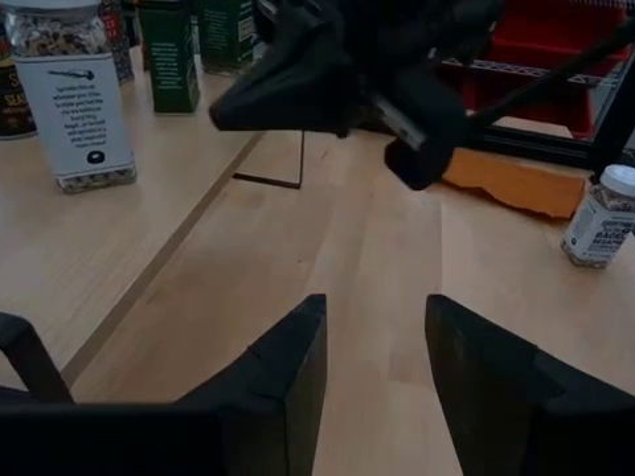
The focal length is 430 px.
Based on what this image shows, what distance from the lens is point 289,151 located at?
2.102ft

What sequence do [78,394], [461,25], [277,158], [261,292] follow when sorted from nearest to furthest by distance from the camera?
1. [461,25]
2. [78,394]
3. [261,292]
4. [277,158]

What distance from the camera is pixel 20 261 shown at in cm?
20.5

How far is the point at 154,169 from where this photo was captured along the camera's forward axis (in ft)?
0.921

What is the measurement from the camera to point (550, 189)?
591 mm

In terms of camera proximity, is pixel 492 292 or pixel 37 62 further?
pixel 492 292

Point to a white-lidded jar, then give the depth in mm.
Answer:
[607,216], 426 mm

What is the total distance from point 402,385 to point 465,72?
1856mm

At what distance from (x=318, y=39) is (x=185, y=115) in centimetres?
15.0

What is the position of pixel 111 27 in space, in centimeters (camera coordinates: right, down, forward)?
(-17.0, -17.4, 36.2)

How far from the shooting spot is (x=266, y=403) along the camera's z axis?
2.24 inches

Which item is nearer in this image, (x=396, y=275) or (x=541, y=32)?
(x=396, y=275)

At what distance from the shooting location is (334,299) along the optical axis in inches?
15.87

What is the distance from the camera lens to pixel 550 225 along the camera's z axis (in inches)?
21.02

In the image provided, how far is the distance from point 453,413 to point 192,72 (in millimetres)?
337

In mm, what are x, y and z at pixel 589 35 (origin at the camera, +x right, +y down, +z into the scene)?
(1233, -921, 1873)

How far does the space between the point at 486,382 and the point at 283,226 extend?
42.7cm

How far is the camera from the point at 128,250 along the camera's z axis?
217 millimetres
